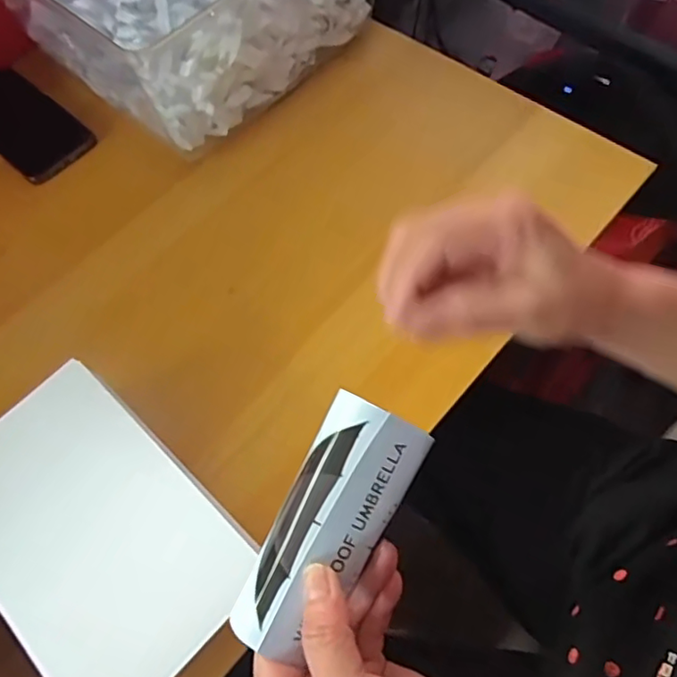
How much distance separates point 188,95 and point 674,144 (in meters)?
0.531

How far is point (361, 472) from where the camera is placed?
26.1 cm

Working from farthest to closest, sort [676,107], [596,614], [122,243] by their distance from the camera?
[676,107] → [122,243] → [596,614]

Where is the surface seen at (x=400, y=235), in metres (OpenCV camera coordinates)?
(0.029, -0.048, 0.266)

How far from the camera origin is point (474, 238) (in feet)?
0.838

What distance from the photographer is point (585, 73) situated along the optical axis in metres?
0.673

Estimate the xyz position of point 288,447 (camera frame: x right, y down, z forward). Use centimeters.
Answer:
(-3.7, 8.0, 42.2)

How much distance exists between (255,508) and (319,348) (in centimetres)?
14.2

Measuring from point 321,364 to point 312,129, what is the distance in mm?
242

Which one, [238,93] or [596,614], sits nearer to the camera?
[596,614]

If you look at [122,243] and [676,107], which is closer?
[122,243]

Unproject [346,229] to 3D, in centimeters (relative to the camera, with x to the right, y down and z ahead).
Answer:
(0.8, -10.2, 53.6)

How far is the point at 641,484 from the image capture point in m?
0.458

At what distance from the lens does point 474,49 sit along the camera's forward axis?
1.175 metres

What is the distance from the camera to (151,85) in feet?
1.597

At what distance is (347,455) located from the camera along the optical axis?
0.262 m

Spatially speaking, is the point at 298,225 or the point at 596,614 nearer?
the point at 596,614

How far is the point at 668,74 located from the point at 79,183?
0.650m

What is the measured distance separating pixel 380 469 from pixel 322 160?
36.9 centimetres

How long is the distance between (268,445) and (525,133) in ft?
1.233

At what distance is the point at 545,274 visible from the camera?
10.02 inches

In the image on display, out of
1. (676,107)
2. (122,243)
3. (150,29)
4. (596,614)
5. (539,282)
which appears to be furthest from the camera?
(676,107)

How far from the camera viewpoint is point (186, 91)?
47.9 cm
